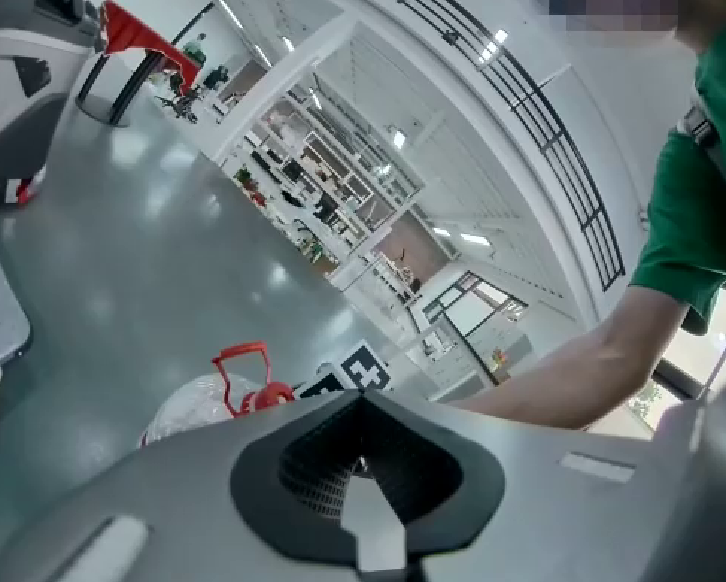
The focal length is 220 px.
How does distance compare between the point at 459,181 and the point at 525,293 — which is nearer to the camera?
the point at 459,181

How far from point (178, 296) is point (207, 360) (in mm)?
333

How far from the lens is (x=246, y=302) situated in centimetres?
123.2

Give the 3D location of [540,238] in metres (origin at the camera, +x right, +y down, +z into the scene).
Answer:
(2.381, -0.695, 2.514)

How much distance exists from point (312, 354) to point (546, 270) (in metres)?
4.276

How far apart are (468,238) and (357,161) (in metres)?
3.415

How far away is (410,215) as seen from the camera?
672.0 cm

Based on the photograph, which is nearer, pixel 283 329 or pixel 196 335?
pixel 196 335

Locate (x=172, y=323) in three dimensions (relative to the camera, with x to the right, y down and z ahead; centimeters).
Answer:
(-76.5, 13.4, 74.0)

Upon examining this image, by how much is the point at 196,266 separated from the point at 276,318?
56.7cm

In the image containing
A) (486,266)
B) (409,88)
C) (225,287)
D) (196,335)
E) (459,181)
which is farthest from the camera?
(486,266)

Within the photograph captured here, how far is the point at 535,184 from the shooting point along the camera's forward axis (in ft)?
7.004

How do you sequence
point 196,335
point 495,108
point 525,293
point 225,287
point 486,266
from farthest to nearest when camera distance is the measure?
point 486,266 → point 525,293 → point 495,108 → point 225,287 → point 196,335

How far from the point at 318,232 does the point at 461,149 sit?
2.688m

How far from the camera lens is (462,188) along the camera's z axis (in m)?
3.978

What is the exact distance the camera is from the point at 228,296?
113.4 centimetres

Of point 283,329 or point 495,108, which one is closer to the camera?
point 283,329

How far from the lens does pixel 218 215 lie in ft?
5.179

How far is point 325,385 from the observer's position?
212mm

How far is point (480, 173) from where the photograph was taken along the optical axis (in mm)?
3156

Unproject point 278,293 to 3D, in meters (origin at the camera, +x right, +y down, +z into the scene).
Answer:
(-0.622, 0.018, 1.584)

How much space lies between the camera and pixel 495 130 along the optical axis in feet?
6.429

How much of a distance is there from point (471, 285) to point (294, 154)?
5867 mm
